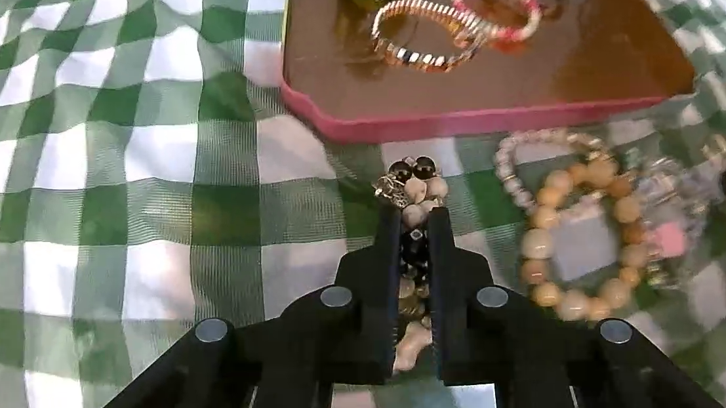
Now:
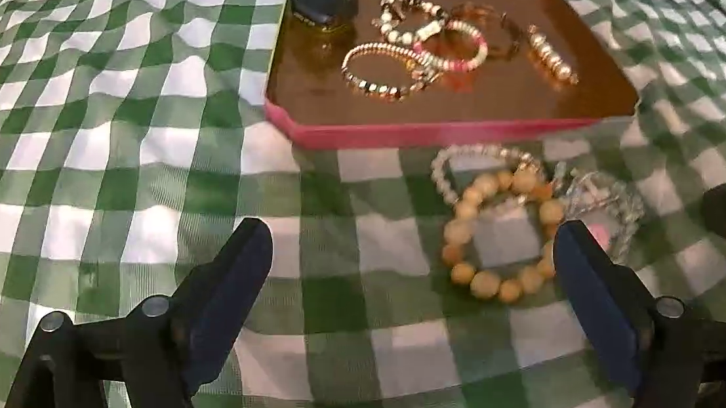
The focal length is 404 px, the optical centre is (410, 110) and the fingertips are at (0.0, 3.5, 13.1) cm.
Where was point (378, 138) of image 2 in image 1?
[430, 127]
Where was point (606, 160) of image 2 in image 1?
[669, 142]
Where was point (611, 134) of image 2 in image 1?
[671, 112]
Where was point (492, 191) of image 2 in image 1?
[568, 190]
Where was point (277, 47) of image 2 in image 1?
[289, 9]
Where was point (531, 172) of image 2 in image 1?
[604, 162]
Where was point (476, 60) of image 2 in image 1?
[529, 26]
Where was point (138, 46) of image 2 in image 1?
[113, 17]
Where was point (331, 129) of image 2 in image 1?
[372, 119]
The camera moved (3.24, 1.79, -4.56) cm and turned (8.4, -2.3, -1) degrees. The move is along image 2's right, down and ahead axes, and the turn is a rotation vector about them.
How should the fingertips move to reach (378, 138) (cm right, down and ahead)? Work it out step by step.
Same point in image 1: (430, 127)
Lens distortion: small
Corrected for the turn = (430, 127) rotated by (-8.4, 2.3, 1) degrees = (446, 188)
Disparity in x = 446 − 378 = 68 px
Pixels from centre = 446 − 410 = 36 px
Depth = (focal length × move right − pixels from centre × move ahead) ÷ disparity = (404 × 3.24 − 36 × (-4.56)) ÷ 68 = (1308.96 − (-164.16)) ÷ 68 = 1473.12 ÷ 68 = 21.7 cm
Right of the camera = (x − centre x) × depth ÷ focal length = (378 − 410) × 21.7 ÷ 404 = -1.7 cm
Down from the camera = (y − centre y) × depth ÷ focal length = (138 − 110) × 21.7 ÷ 404 = 1.5 cm
Offset = (right, down, depth) − fingertips = (-1.7, 1.5, 21.7) − (0.0, 3.5, 13.1) = (-1.7, -2.0, 8.6) cm
If I closed now, would that point be between the fingertips? no
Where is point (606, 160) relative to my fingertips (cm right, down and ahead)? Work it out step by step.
Same point in image 1: (669, 142)
Lens distortion: too large to triangulate
Depth ≈ 23.2 cm
Right of the camera ≈ 12.4 cm
Down from the camera ≈ 3.1 cm
Offset = (right, down, depth) − fingertips = (12.4, 3.1, 23.2) − (0.0, 3.5, 13.1) = (12.4, -0.4, 10.1) cm
If I closed now, would that point be between the fingertips? no
